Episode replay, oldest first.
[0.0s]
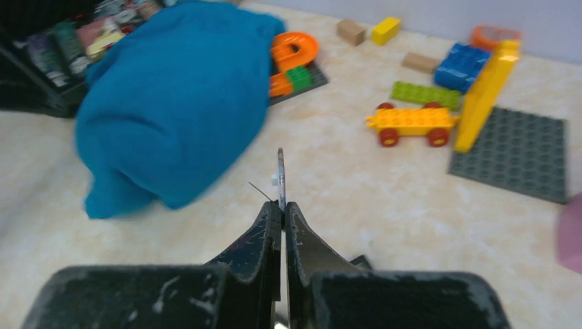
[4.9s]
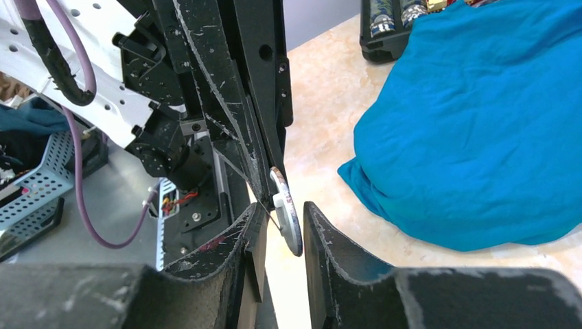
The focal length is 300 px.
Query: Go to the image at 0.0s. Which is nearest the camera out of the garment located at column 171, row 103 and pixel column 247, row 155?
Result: the garment located at column 171, row 103
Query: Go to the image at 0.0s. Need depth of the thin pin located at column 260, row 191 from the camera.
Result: 40.0 cm
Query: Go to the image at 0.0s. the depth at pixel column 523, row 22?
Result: 44.7 cm
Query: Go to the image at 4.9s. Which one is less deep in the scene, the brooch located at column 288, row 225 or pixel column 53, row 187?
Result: the brooch located at column 288, row 225
